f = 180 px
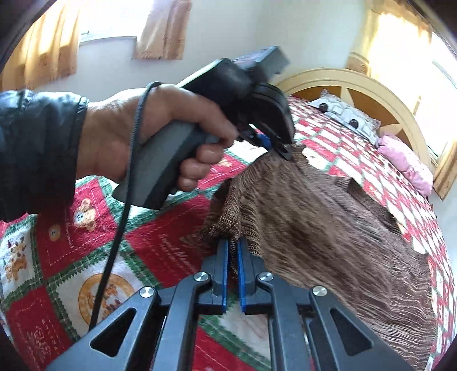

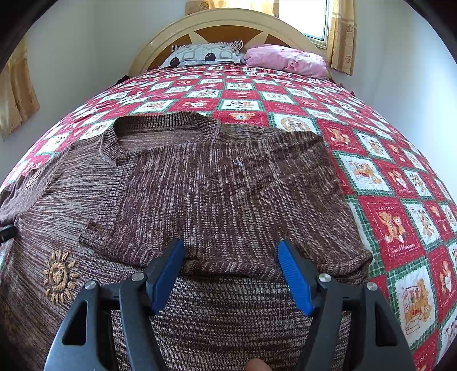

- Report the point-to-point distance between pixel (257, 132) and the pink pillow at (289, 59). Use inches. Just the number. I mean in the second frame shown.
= 42.1
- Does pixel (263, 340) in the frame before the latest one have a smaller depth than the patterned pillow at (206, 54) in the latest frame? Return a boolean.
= True
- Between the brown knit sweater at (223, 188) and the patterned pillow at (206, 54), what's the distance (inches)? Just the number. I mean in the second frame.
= 50.5
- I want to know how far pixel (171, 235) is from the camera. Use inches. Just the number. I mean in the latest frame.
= 4.7
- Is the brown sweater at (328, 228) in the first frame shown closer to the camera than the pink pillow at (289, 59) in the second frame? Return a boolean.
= True
